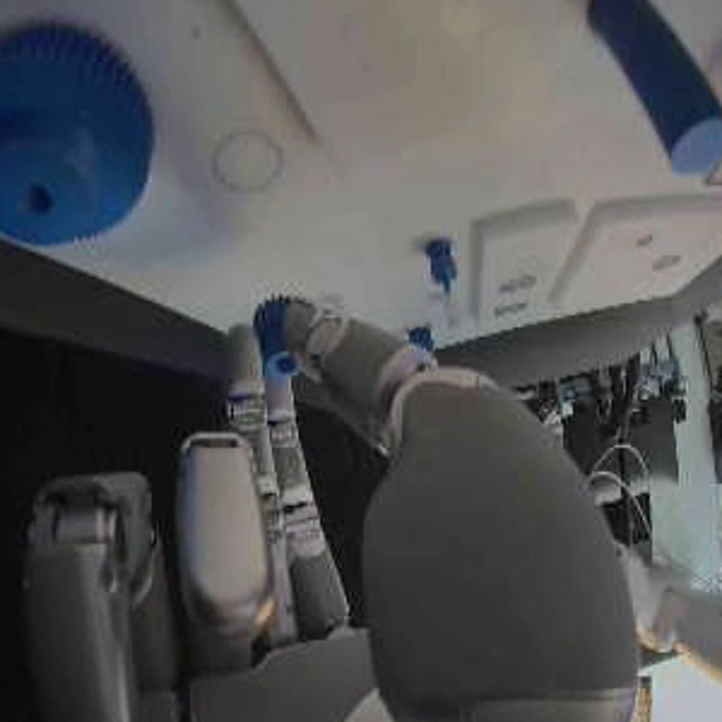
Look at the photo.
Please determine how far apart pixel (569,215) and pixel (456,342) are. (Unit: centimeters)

17.7 centimeters

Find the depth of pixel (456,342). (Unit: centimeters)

31.2 centimeters

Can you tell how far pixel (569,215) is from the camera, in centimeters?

14.2 centimeters

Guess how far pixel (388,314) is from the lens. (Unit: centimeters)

23.2 centimeters

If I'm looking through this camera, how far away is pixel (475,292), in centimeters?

21.2 centimeters

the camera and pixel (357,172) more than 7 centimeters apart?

Yes

